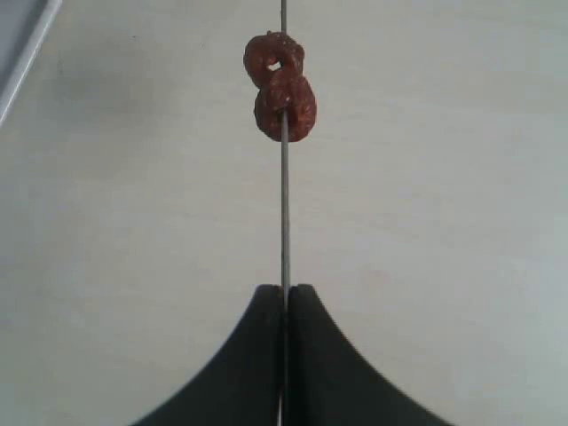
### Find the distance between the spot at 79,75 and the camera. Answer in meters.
0.262 m

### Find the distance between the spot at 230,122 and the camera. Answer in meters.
0.260 m

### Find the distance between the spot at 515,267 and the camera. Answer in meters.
0.252 m

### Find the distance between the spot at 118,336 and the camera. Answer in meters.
0.244 m

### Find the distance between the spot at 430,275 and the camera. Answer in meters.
0.251 m

